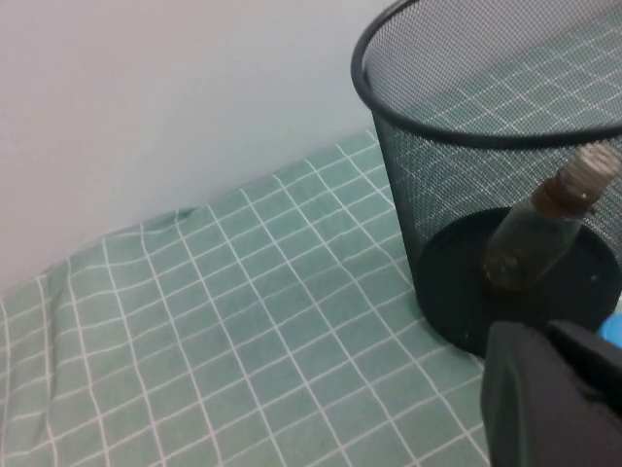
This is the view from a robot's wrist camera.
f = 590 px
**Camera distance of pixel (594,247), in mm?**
559 millimeters

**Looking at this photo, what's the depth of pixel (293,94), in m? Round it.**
0.74 meters

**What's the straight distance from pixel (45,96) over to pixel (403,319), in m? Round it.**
0.43 meters

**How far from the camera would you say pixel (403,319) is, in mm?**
574 millimeters

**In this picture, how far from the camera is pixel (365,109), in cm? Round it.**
80 centimeters

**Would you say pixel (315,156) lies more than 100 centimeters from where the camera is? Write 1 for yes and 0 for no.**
0

